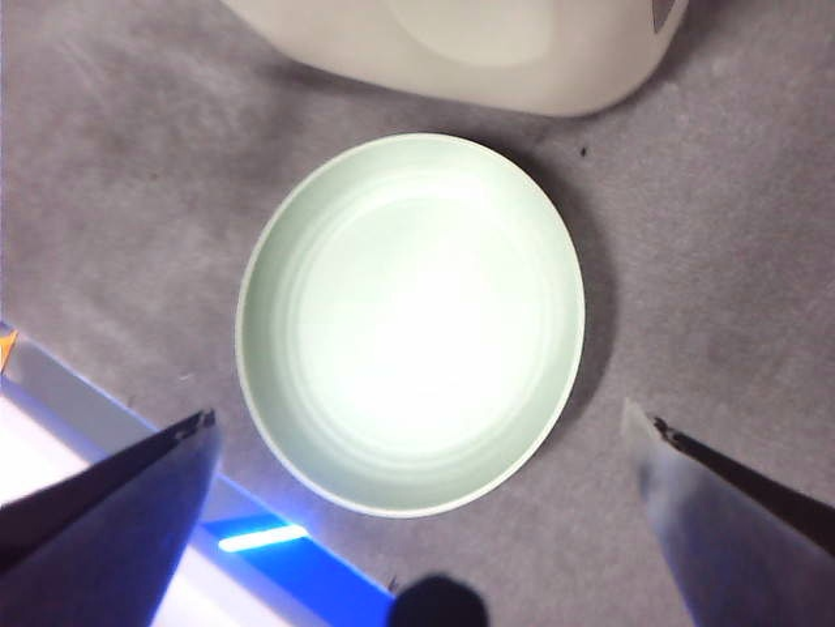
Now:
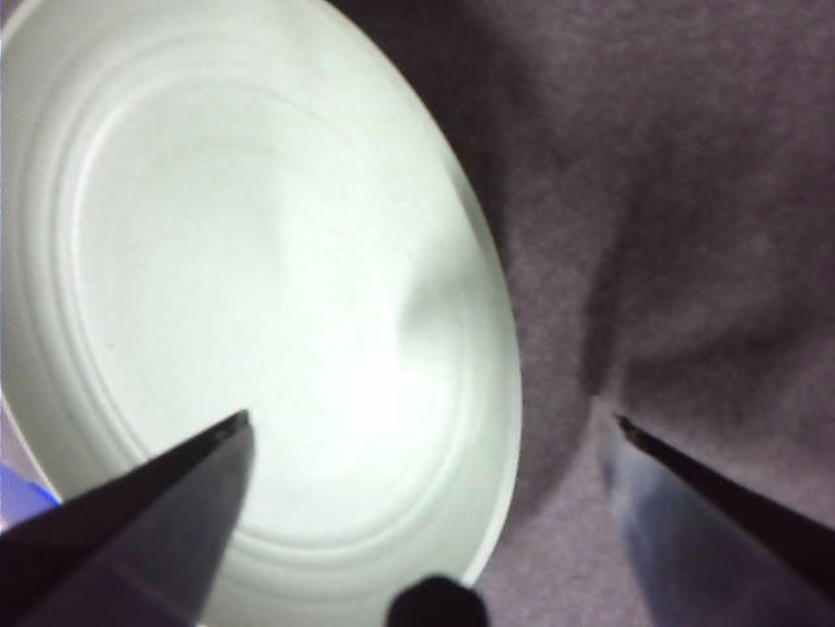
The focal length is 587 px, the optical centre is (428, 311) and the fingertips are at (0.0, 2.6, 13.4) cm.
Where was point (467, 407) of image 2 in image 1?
[539, 372]
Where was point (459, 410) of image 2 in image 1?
[535, 375]
